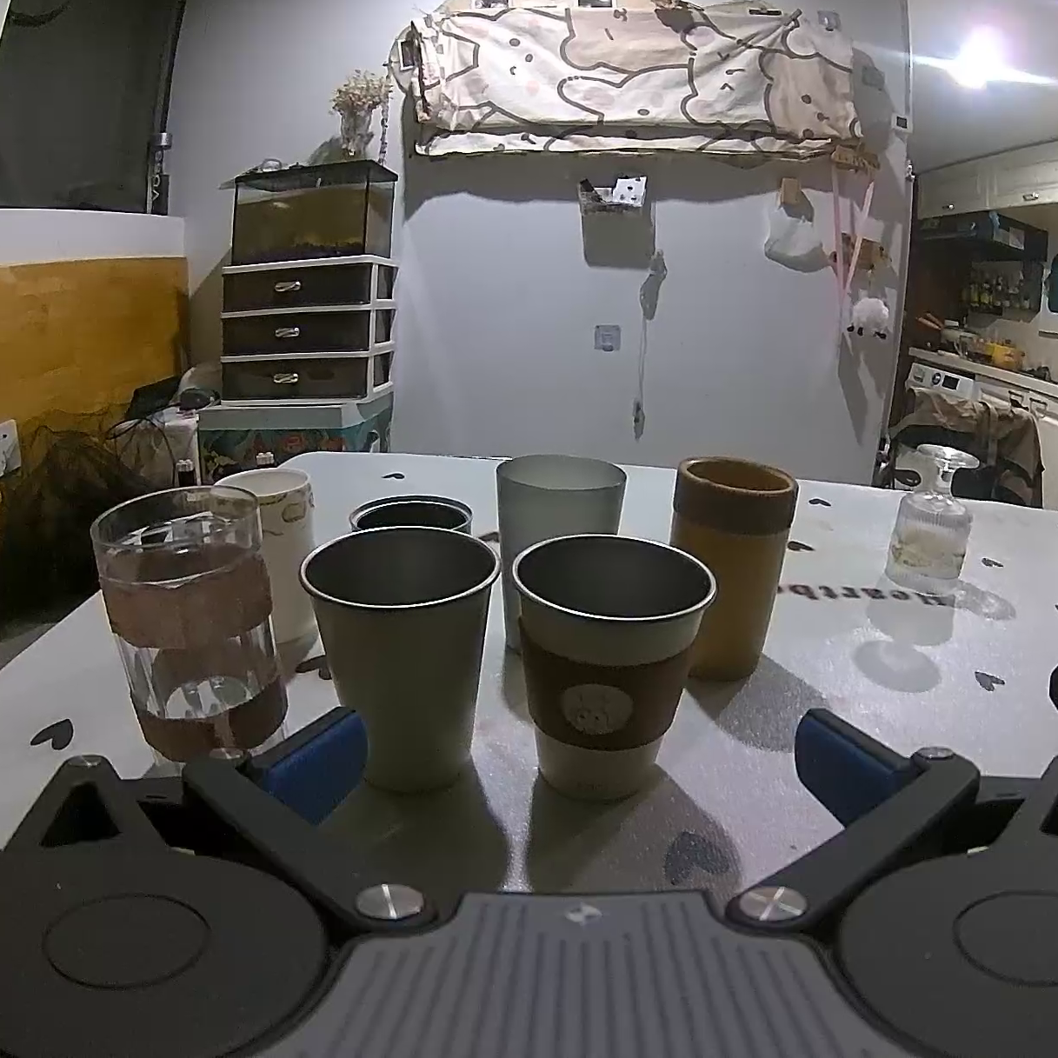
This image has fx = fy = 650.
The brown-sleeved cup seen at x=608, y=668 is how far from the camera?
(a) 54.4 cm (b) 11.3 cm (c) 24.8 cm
(c) 24.8 cm
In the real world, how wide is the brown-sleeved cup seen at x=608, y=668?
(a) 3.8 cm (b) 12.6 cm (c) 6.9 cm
(c) 6.9 cm
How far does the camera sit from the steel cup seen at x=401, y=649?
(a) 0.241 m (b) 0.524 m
(a) 0.241 m
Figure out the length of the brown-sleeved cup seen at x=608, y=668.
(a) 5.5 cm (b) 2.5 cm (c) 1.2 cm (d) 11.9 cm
(d) 11.9 cm
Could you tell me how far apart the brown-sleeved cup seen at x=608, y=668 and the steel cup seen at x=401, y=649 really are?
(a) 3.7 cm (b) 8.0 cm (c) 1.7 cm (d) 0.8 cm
(b) 8.0 cm
